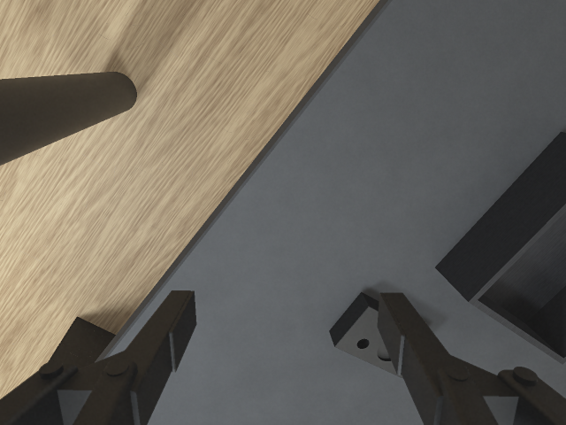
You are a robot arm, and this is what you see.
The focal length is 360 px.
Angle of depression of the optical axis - 67°
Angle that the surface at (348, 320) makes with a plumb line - 0°
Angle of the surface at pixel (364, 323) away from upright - 90°
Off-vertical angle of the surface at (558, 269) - 90°
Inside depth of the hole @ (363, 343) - 1 centimetre
